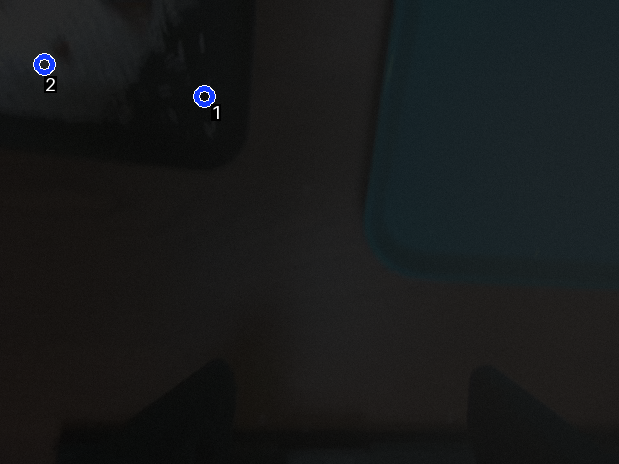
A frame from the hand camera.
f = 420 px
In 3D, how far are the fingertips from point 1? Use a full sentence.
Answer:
The gap from the gripper tips to point 1 is around 7.7 inches.
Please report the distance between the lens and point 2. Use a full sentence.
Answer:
Point 2 is at a depth of 8.5 inches.
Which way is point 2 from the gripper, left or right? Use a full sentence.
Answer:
Point 2 lies to the gripper's left.
